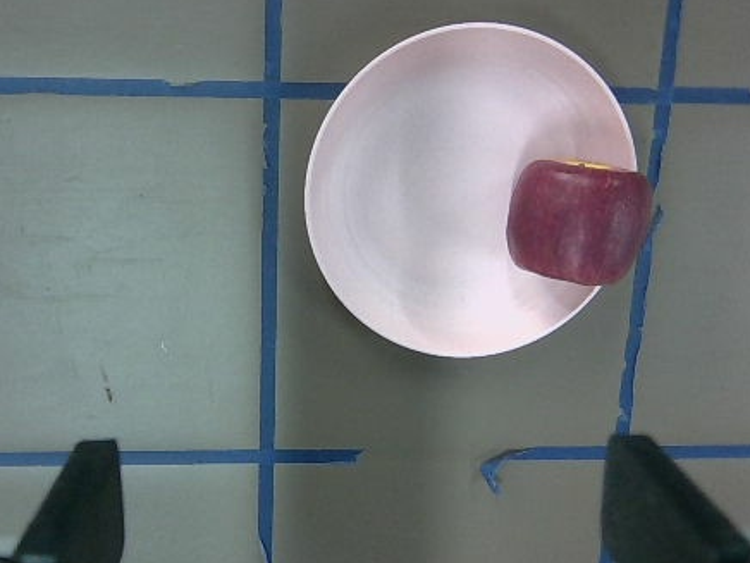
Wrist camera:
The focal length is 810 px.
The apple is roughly 7.4 centimeters across.
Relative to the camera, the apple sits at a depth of 42.8 centimeters.
